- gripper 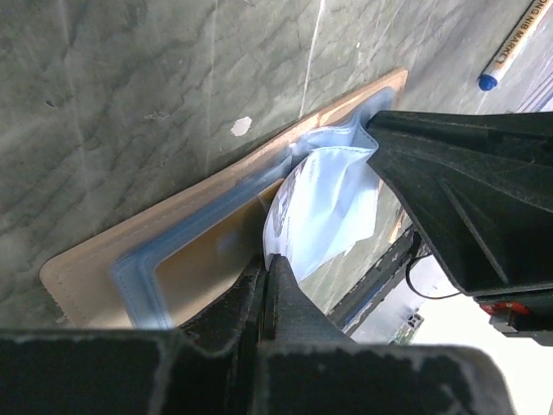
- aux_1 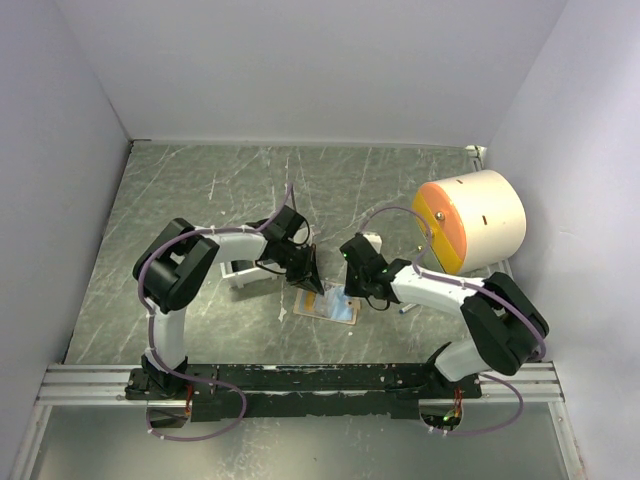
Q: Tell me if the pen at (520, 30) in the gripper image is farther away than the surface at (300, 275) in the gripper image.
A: yes
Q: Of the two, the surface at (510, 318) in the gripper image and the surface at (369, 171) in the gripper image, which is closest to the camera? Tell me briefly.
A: That would be the surface at (510, 318) in the gripper image.
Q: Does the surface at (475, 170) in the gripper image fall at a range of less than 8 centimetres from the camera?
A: no
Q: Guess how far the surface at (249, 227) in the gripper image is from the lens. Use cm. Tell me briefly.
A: That's 14.9 centimetres.
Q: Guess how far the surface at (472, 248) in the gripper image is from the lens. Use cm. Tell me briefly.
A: It's roughly 15.7 centimetres from the lens.
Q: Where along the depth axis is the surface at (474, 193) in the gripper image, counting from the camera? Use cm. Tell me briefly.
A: 13.9 centimetres, roughly.
